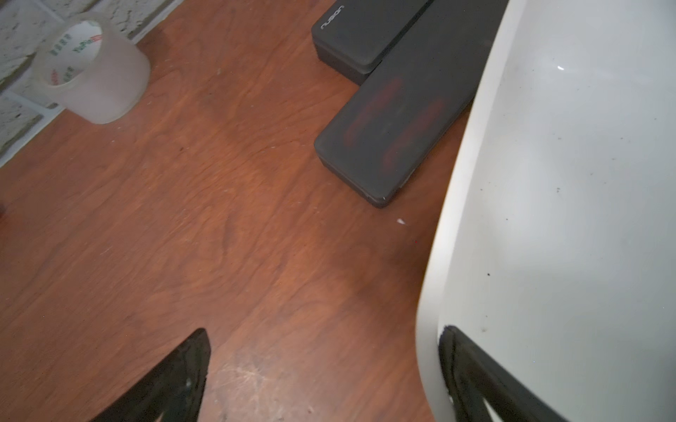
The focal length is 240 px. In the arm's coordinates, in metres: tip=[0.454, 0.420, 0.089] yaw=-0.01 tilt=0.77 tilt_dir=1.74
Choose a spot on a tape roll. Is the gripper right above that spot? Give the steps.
Tape roll: pixel (90, 68)
Going straight down, the gripper lands at: (346, 317)
Error right in the image ≈ -0.241 m
Error up in the image ≈ 0.207 m
Image right, in the arm's axes = (cos(yaw), sin(yaw)) = (cos(-0.01), sin(-0.01)) = (1.000, -0.010)
Image up, in the arm's axes = (-sin(yaw), cos(yaw)) = (0.010, 1.000)
Move = error right × image right + error up × image up = -0.241 × (1.000, -0.010) + 0.207 × (0.010, 1.000) = (-0.239, 0.209) m
New position = tip + move = (0.454, 0.420) + (-0.239, 0.209) = (0.215, 0.629) m
Distance to move = √((-0.239)² + 0.209²) = 0.317 m
Lined up (within 0.02 m)? 0.317 ≥ 0.02, so no
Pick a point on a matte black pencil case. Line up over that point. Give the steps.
Matte black pencil case: pixel (376, 141)
Going straight down, the gripper lands at: (346, 317)
Error right in the image ≈ 0.027 m
Error up in the image ≈ 0.112 m
Image right, in the arm's axes = (cos(yaw), sin(yaw)) = (cos(-0.01), sin(-0.01)) = (1.000, -0.010)
Image up, in the arm's axes = (-sin(yaw), cos(yaw)) = (0.010, 1.000)
Move = error right × image right + error up × image up = 0.027 × (1.000, -0.010) + 0.112 × (0.010, 1.000) = (0.028, 0.112) m
New position = tip + move = (0.454, 0.420) + (0.028, 0.112) = (0.482, 0.532) m
Distance to move = √(0.028² + 0.112²) = 0.115 m
Lined up already (within 0.02 m)? 0.115 ≥ 0.02, so no
